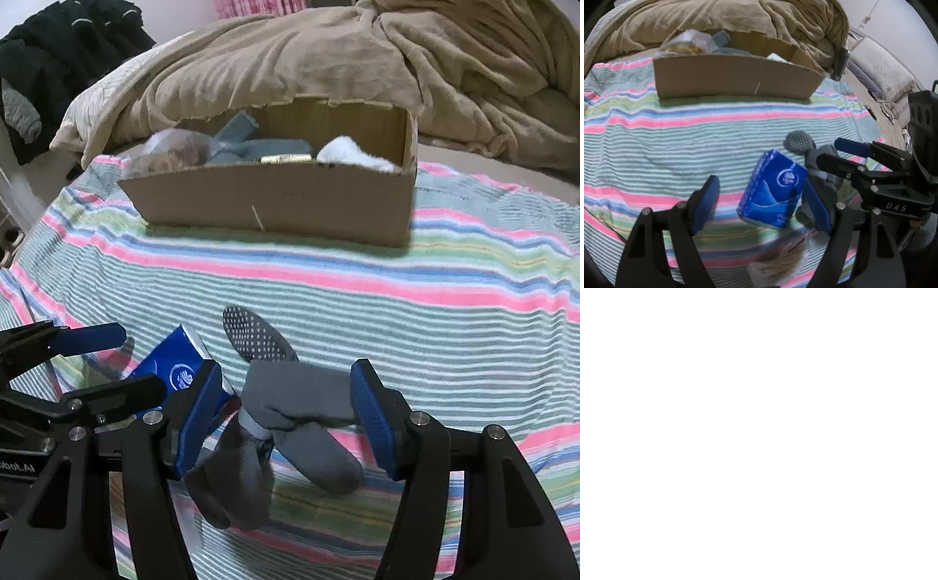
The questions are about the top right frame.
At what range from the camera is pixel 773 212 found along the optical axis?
0.395 ft

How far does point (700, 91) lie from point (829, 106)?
0.786 feet

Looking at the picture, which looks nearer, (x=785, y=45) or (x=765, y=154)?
(x=765, y=154)

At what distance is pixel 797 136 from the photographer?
16.1 cm

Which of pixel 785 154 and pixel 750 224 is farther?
pixel 785 154

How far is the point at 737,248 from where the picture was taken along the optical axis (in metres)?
0.106

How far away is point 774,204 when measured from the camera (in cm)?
12.3

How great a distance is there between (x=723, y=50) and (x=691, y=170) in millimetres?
203

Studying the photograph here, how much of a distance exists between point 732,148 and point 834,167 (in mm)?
105

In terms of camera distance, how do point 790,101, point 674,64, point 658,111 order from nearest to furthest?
point 674,64 < point 658,111 < point 790,101

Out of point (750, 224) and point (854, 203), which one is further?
point (854, 203)

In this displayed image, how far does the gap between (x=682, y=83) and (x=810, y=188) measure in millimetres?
182

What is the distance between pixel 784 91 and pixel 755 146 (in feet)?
0.361

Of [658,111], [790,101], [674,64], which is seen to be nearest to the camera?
[674,64]

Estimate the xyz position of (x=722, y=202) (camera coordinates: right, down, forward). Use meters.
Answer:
(-0.037, 0.059, 0.124)

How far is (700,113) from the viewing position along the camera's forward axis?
0.513 ft

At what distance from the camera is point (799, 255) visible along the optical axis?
0.356 ft

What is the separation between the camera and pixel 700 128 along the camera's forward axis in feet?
0.469

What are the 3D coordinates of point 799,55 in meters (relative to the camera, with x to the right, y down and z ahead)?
(0.087, -0.189, 0.237)

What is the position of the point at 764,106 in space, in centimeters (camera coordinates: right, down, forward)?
(0.7, -5.4, 19.0)

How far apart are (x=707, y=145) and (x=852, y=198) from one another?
0.209 m

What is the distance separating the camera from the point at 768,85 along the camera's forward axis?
186mm

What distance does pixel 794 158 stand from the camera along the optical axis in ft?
0.533
